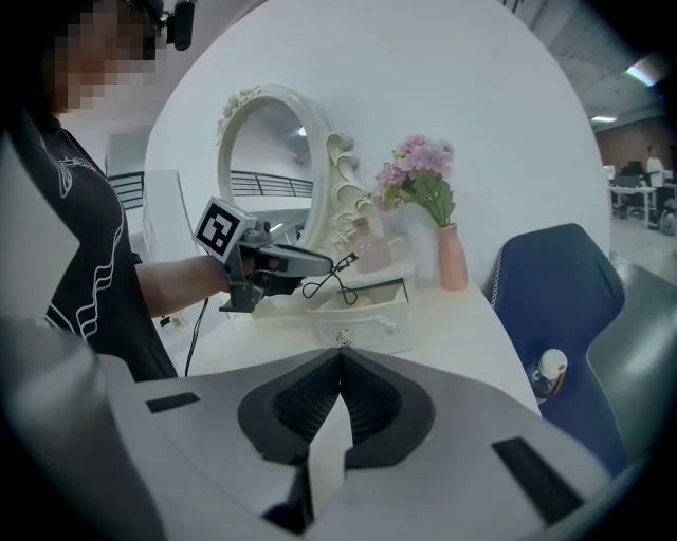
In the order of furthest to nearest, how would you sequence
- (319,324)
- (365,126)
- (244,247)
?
(365,126) → (319,324) → (244,247)

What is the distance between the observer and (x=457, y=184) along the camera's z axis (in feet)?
0.915

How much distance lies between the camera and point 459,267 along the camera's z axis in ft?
0.888

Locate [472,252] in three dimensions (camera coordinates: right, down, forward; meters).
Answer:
(0.314, -0.044, 0.311)

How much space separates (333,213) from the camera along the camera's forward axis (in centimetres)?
39.8

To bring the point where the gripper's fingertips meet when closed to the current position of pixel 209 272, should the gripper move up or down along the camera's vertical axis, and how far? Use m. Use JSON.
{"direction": "up", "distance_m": 0.051}

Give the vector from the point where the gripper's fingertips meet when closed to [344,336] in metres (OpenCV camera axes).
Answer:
(0.015, 0.040, 0.109)

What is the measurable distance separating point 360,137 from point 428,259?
1.126ft

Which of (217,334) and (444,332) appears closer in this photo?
(444,332)

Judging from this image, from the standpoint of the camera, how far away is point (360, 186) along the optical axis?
1.137 feet

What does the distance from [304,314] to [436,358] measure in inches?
14.92

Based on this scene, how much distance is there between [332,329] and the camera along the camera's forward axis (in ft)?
0.787

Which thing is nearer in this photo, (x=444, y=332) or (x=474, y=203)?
(x=444, y=332)

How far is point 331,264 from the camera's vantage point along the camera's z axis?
236 mm

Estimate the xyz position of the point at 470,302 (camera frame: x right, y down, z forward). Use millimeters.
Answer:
(234, 57, 234)

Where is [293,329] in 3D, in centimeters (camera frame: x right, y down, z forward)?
(-11.8, 15.4, 39.7)

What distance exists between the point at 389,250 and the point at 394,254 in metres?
0.042

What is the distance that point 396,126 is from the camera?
27.5 cm

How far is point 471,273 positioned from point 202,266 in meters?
0.534

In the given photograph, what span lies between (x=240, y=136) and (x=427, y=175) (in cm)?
73.8

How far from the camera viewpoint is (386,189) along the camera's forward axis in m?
0.201

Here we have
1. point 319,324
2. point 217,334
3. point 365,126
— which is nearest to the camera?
point 319,324

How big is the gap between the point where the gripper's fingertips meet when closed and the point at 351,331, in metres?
0.120

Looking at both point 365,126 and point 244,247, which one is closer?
point 244,247

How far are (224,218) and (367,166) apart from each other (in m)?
0.329

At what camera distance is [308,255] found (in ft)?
0.753

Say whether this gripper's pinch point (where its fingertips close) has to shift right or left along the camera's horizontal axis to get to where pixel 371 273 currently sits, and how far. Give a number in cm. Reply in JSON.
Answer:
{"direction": "right", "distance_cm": 7.0}
